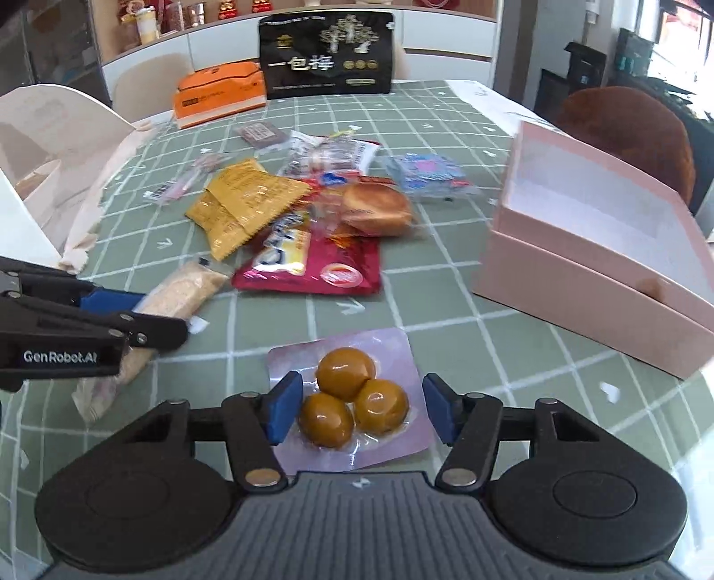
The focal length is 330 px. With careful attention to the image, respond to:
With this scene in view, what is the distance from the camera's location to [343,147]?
0.28 meters

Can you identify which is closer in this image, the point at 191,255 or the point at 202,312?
the point at 202,312

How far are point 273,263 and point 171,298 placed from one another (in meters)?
0.07

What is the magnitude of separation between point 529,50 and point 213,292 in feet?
11.04

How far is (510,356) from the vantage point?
7.05 inches

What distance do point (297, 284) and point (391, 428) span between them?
0.11 metres

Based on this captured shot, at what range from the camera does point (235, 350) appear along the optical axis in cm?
18.2

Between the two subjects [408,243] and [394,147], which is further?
[394,147]

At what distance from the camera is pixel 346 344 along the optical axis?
0.608 feet

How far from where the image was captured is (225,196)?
236 millimetres

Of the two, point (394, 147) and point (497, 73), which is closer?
point (394, 147)

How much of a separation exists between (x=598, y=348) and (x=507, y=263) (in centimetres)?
9.1

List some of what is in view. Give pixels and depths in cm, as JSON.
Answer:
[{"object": "open pink box", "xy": [593, 284], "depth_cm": 15.7}]

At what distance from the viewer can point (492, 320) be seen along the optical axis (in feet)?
0.64

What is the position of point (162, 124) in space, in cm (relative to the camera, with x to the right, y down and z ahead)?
(-37.0, -32.9, 47.8)

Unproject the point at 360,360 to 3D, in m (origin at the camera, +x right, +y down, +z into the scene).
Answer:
(0.000, 0.026, 0.142)

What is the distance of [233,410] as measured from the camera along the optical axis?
0.08 meters

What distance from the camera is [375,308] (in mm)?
203
